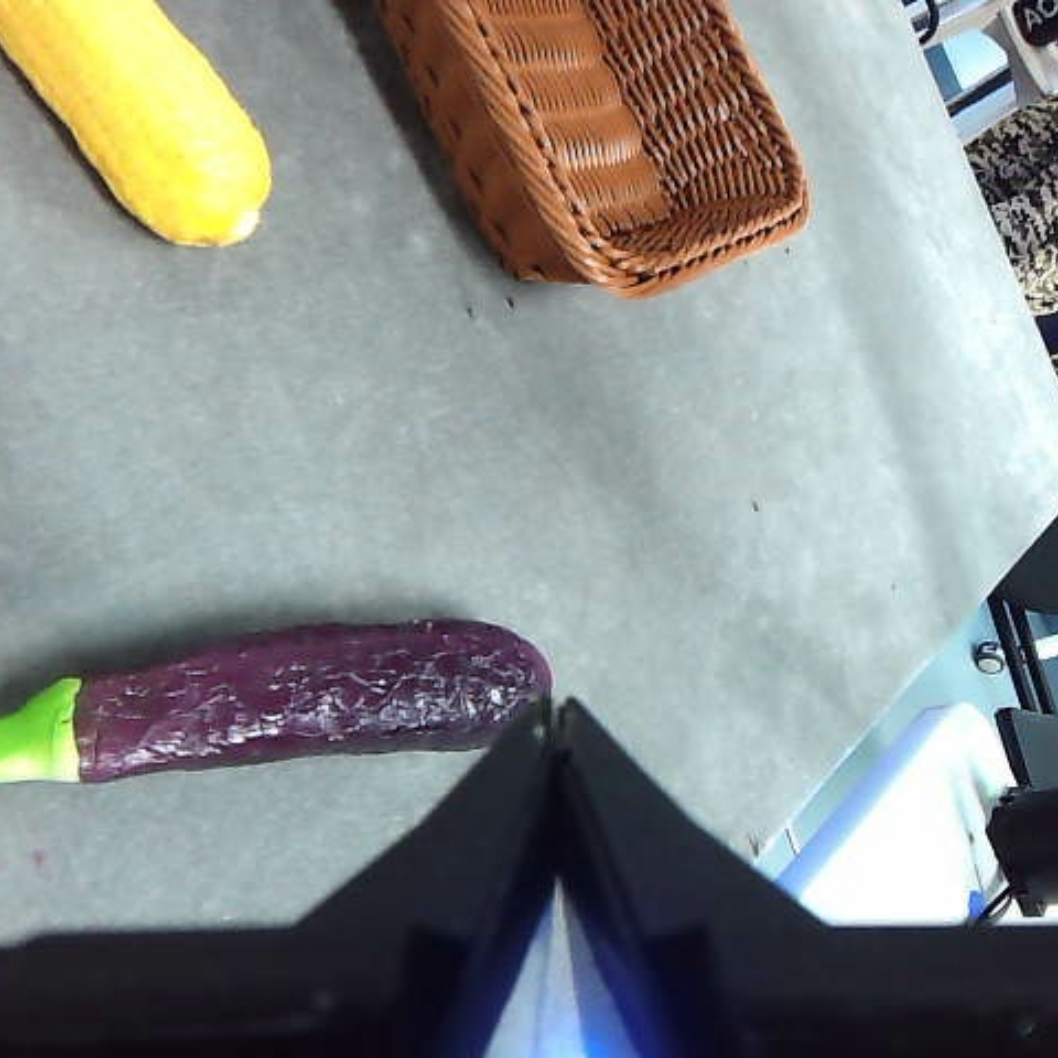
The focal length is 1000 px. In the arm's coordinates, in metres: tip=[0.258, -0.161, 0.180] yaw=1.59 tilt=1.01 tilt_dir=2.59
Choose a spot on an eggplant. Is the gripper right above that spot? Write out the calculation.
Eggplant: pixel (307, 697)
Going straight down, the gripper lands at: (112, 862)
Gap right in the picture: about 0.030 m
Gap up in the picture: about 0.039 m
Picture right, in the arm's axes = (cos(yaw), sin(yaw)) = (cos(1.59), sin(1.59)) = (-0.019, 1.000)
Picture up, in the arm's axes = (-sin(yaw), cos(yaw)) = (-1.000, -0.019)
Move = gap right * picture right + gap up * picture up = 0.030 * (-0.019, 1.000) + 0.039 * (-1.000, -0.019) = (-0.040, 0.029) m
Goal = tip + move = (0.258, -0.161) + (-0.040, 0.029) = (0.218, -0.132) m
Distance to move = sqrt((-0.040)^2 + 0.029^2) = 0.049 m
Lined up (within 0.02 m)? 0.049 >= 0.02, so no
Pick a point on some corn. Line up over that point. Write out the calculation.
Corn: pixel (144, 113)
Going straight down, the gripper lands at: (112, 862)
Gap right in the picture: about -0.040 m, after correcting for the viewing angle (in raw pixels, the point is right of the landing spot)
Gap up in the picture: about 0.189 m
Picture right, in the arm's axes = (cos(yaw), sin(yaw)) = (cos(1.59), sin(1.59)) = (-0.019, 1.000)
Picture up, in the arm's axes = (-sin(yaw), cos(yaw)) = (-1.000, -0.019)
Move = gap right * picture right + gap up * picture up = -0.040 * (-0.019, 1.000) + 0.189 * (-1.000, -0.019) = (-0.188, -0.044) m
Goal = tip + move = (0.258, -0.161) + (-0.188, -0.044) = (0.070, -0.205) m
Distance to move = sqrt((-0.188)^2 + (-0.044)^2) = 0.193 m
Lined up before moving (within 0.02 m)? 0.193 >= 0.02, so no
